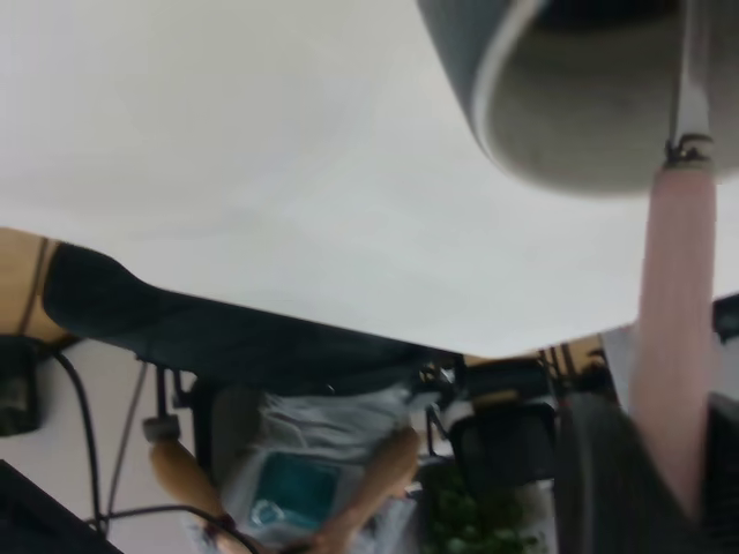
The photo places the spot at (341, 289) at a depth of 0.414m.
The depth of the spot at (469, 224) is 0.352m.
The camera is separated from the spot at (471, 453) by 2.305m.
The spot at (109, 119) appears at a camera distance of 0.247m.
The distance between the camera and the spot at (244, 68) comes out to 0.230m.
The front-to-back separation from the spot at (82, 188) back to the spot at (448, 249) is 0.093m.
